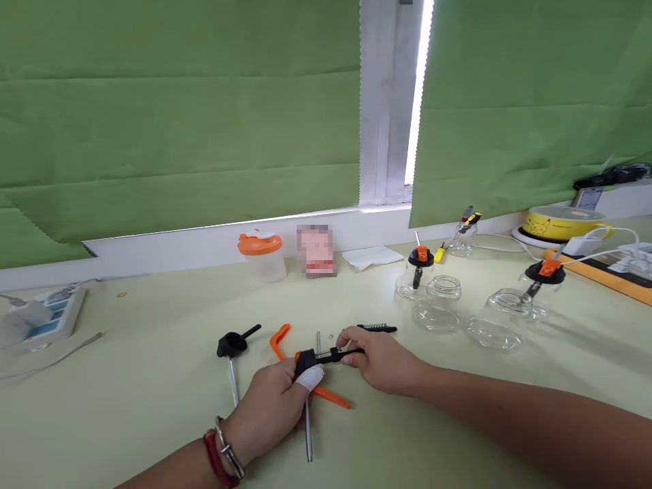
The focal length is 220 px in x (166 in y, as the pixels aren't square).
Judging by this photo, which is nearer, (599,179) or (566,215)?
(566,215)

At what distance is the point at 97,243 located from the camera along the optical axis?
54.4 cm

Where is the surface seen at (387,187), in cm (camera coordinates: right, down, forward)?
(17.7, -21.7, 61.4)

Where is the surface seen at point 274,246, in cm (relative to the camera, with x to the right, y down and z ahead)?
(-10.9, 0.6, 47.4)

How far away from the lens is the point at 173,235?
0.520m

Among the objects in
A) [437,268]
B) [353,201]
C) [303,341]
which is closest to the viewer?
[303,341]

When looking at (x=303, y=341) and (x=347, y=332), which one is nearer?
(x=347, y=332)

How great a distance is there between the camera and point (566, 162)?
0.600 m

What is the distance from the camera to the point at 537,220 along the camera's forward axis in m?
0.568

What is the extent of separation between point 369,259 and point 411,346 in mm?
295

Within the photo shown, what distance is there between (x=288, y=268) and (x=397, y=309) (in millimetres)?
291

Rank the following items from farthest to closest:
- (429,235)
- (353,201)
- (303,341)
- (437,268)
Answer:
(429,235), (353,201), (437,268), (303,341)

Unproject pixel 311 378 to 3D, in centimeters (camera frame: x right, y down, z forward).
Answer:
(-1.6, 20.8, 25.4)

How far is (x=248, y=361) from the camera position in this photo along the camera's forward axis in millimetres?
333

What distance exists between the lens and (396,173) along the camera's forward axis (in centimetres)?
59.9

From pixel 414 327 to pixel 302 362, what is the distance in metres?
0.193

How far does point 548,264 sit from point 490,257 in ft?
0.852

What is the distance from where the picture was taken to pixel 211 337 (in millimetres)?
368

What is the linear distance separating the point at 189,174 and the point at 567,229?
3.000 feet

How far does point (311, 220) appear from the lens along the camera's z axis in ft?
1.876

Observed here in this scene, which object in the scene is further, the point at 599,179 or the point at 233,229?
the point at 599,179

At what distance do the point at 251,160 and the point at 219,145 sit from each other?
0.065m

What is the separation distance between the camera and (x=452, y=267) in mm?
507
